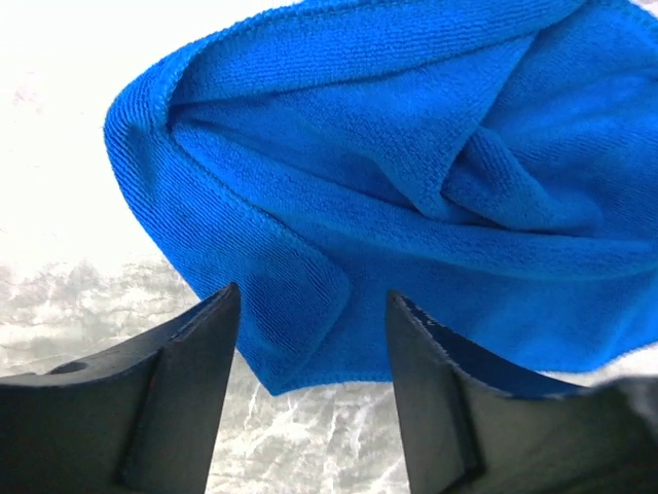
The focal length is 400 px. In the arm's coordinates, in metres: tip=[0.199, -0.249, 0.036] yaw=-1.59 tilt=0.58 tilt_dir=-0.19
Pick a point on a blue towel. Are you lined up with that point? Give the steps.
Blue towel: at (325, 154)
Going straight down, the gripper lands at: (309, 286)
Gap right in the image: about 0.006 m
Gap up in the image: about 0.051 m
Image right, in the arm's axes = (cos(yaw), sin(yaw)) = (cos(-1.59), sin(-1.59)) = (-0.019, -1.000)
Image up, in the arm's axes = (-sin(yaw), cos(yaw)) = (1.000, -0.019)
Move = gap right * image right + gap up * image up = 0.006 * (-0.019, -1.000) + 0.051 * (1.000, -0.019) = (0.051, -0.007) m
Target = tip + move = (0.199, -0.249) + (0.051, -0.007) = (0.250, -0.256) m
Distance to move = sqrt(0.051^2 + (-0.007)^2) = 0.051 m
Lined up (within 0.02 m)? 0.051 >= 0.02, so no
